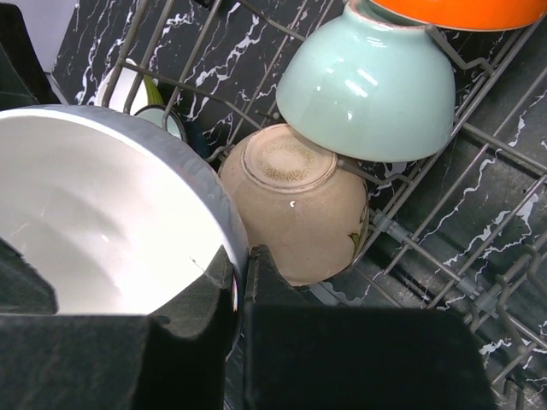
**Question:** Tell me how far into the scene point <404, 266> sits, measured from the camera. Use inches. Format: JSON
**Answer:** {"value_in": 12.4}

**Question:** Tell me how far into the scene point <269, 213> sits, measured from the camera. Use inches. Format: JSON
**Answer:** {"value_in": 8.5}

**Question:** Tell me how far into the scene point <472, 208> sits, measured from the camera. Use inches. Format: JSON
**Answer:** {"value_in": 11.3}

